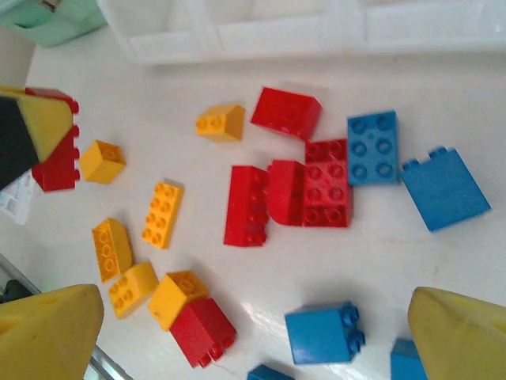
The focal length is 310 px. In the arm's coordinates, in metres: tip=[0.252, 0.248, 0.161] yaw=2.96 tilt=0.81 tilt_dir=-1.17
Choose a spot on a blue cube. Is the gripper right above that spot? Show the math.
Blue cube: at (324, 334)
Where the gripper would land: (358, 270)
Gap right in the picture ≈ -0.015 m
Gap up in the picture ≈ -0.037 m
Picture right, in the arm's axes = (cos(yaw), sin(yaw)) = (cos(2.96), sin(2.96)) = (-0.984, 0.181)
Picture up, in the arm's axes = (-sin(yaw), cos(yaw)) = (-0.181, -0.984)
Move = gap right · picture right + gap up · picture up = -0.015 · (-0.984, 0.181) + (-0.037) · (-0.181, -0.984) = (0.021, 0.034) m
Goal = tip + move = (0.252, 0.248) + (0.021, 0.034) = (0.273, 0.282) m
Length of the move = √(0.021² + 0.034²) = 0.040 m
Lined up (within 0.02 m)? 0.040 ≥ 0.02, so no
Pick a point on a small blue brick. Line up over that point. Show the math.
Small blue brick: at (447, 195)
Where the gripper would land: (358, 270)
Gap right in the picture ≈ 0.057 m
Gap up in the picture ≈ 0.045 m
Picture right, in the arm's axes = (cos(yaw), sin(yaw)) = (cos(2.96), sin(2.96)) = (-0.984, 0.181)
Picture up, in the arm's axes = (-sin(yaw), cos(yaw)) = (-0.181, -0.984)
Move = gap right · picture right + gap up · picture up = 0.057 · (-0.984, 0.181) + 0.045 · (-0.181, -0.984) = (-0.064, -0.034) m
Goal = tip + move = (0.252, 0.248) + (-0.064, -0.034) = (0.188, 0.214) m
Length of the move = √((-0.064)² + (-0.034)²) = 0.072 m
Lined up to begin with (within 0.02 m)? 0.072 ≥ 0.02, so no
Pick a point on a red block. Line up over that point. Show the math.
Red block: at (287, 112)
Where the gripper would land: (358, 270)
Gap right in the picture ≈ -0.042 m
Gap up in the picture ≈ 0.118 m
Picture right, in the arm's axes = (cos(yaw), sin(yaw)) = (cos(2.96), sin(2.96)) = (-0.984, 0.181)
Picture up, in the arm's axes = (-sin(yaw), cos(yaw)) = (-0.181, -0.984)
Move = gap right · picture right + gap up · picture up = -0.042 · (-0.984, 0.181) + 0.118 · (-0.181, -0.984) = (0.020, -0.124) m
Goal = tip + move = (0.252, 0.248) + (0.020, -0.124) = (0.272, 0.124) m
Length of the move = √(0.020² + (-0.124)²) = 0.126 m
Lined up to begin with (within 0.02 m)? 0.126 ≥ 0.02, so no
